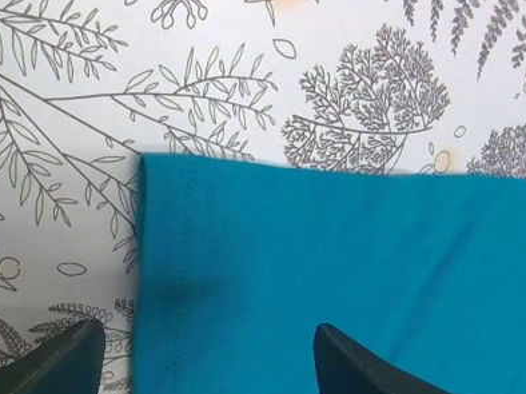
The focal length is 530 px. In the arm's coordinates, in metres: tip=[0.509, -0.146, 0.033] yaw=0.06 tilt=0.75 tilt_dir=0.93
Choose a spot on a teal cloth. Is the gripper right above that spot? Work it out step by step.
Teal cloth: pixel (499, 290)
Spot straight below the gripper: (177, 312)
Offset right in the picture ≈ 0.168 m
Offset up in the picture ≈ -0.023 m (as if seen from straight overhead; perspective puts the point's pixel above the landing spot)
Picture right, in the arm's axes = (cos(yaw), sin(yaw)) = (cos(0.06), sin(0.06)) = (0.998, 0.060)
Picture up, in the arm's axes = (-sin(yaw), cos(yaw)) = (-0.060, 0.998)
Move = offset right × picture right + offset up × picture up = 0.168 × (0.998, 0.060) + (-0.023) × (-0.060, 0.998) = (0.169, -0.013) m
Goal = tip + move = (0.509, -0.146) + (0.169, -0.013) = (0.678, -0.159) m
Distance to move = √(0.169² + (-0.013)²) = 0.169 m
Lined up (within 0.02 m)? 0.169 ≥ 0.02, so no
